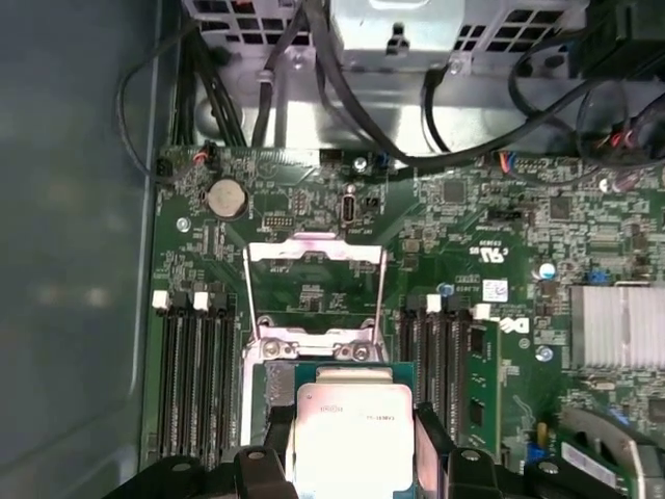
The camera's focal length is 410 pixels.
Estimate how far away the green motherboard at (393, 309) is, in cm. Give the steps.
Physical span: about 22.3 cm
Edges: (154, 306), (594, 312)
Span in pixels = sqrt((594 - 154)^2 + (312 - 306)^2) = 440 px
Depth = focal length * physical span / span in pixels = 410 * 22.3 / 440 = 20.8 cm
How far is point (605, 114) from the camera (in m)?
0.236
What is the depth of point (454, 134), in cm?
24.0
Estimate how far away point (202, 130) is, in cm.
24.4
